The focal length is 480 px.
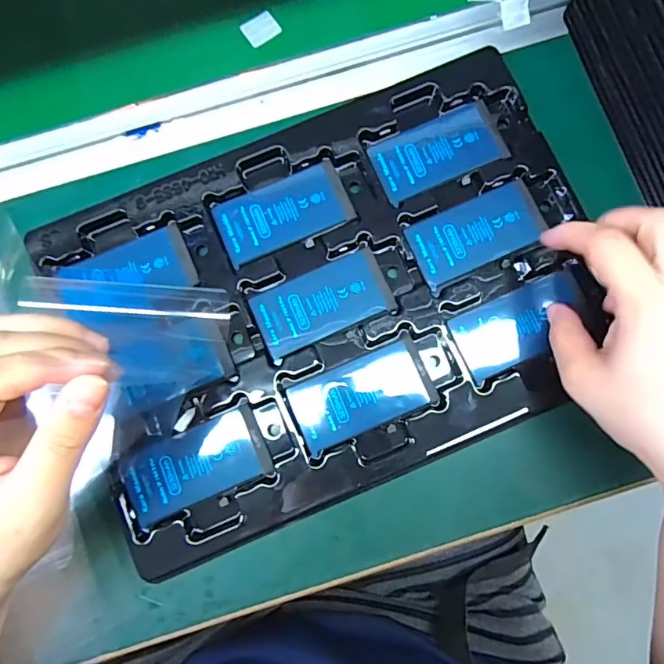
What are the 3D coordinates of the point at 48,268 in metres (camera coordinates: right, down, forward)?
(-0.179, -0.040, 0.301)

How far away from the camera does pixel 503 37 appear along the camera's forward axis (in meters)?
0.343

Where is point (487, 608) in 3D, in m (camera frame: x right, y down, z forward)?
(0.121, 0.216, 0.373)

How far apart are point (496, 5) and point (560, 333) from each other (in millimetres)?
242

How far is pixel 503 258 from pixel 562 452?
5.13 inches

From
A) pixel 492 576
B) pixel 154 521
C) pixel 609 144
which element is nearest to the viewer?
pixel 154 521

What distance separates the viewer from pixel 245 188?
1.021 feet

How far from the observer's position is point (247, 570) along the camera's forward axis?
0.288 meters

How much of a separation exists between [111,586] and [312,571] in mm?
121

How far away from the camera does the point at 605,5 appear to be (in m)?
0.299

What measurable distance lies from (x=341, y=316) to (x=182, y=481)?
138 millimetres

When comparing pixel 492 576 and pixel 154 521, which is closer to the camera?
pixel 154 521

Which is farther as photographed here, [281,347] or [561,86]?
[561,86]

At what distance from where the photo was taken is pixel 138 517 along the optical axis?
0.280 meters

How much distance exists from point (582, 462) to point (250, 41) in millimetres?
363

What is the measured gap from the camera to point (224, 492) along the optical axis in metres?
0.287

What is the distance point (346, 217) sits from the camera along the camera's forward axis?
12.11 inches

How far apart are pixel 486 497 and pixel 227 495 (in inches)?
6.35

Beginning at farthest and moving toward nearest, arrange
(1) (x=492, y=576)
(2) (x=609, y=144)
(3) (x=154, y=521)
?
1. (1) (x=492, y=576)
2. (2) (x=609, y=144)
3. (3) (x=154, y=521)

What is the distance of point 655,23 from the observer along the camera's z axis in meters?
0.283

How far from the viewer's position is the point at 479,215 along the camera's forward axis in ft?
1.005

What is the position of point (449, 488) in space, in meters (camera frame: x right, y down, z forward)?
(0.074, 0.099, 0.303)

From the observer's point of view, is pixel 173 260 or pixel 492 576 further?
pixel 492 576
